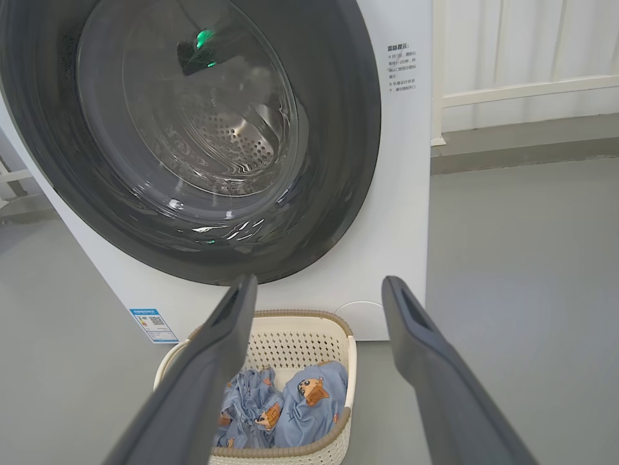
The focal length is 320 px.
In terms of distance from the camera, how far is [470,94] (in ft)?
3.548

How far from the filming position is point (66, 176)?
440 mm

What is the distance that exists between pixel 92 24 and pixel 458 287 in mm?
755

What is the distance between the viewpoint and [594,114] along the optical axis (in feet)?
3.861

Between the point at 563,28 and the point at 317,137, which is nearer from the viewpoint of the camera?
the point at 317,137

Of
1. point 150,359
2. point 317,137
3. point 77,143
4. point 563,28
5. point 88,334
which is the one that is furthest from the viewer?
point 563,28

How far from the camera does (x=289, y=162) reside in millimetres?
432

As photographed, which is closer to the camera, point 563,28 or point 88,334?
point 88,334

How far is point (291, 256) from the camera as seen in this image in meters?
0.449

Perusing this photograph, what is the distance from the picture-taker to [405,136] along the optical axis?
375 millimetres

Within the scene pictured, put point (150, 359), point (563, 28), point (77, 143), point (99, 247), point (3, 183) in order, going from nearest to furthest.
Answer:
point (77, 143)
point (99, 247)
point (150, 359)
point (563, 28)
point (3, 183)

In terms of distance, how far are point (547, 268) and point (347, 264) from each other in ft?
1.651

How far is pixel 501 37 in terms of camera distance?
3.307 ft

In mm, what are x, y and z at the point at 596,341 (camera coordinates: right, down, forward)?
(491, 188, 530)

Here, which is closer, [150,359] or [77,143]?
[77,143]

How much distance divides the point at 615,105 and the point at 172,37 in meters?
1.543

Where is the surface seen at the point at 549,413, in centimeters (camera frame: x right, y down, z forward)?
(35.1, 26.5, 45.5)

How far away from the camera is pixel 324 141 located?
0.368m

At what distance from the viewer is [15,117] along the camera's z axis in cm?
39.7

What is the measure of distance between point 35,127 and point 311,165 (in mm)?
366

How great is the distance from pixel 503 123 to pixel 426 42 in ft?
3.820

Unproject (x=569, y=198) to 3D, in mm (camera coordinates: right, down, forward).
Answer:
(741, -97, 891)

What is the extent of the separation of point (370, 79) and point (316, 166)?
0.381ft
